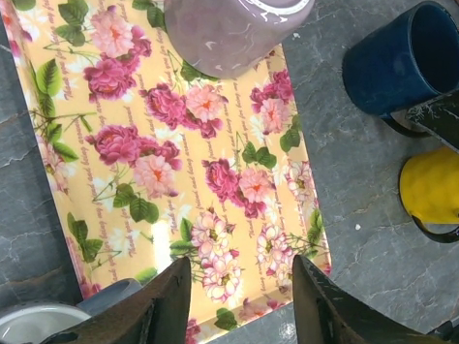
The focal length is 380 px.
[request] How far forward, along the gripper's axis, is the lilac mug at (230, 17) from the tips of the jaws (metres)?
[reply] Approx. 0.175 metres
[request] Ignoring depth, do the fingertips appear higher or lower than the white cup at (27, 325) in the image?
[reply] Higher
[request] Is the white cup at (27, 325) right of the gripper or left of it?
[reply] Left
